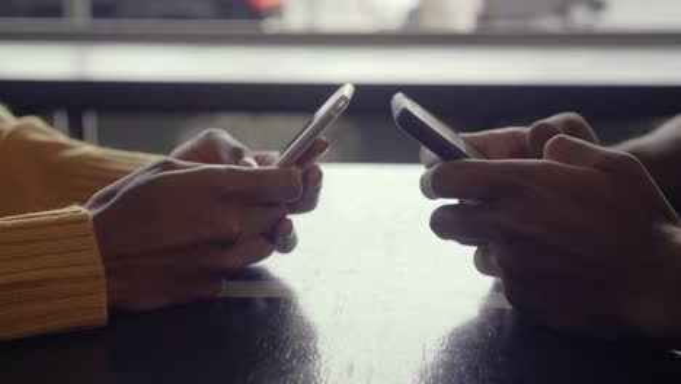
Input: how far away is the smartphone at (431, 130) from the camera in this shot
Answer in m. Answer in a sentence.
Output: That's 0.802 meters.
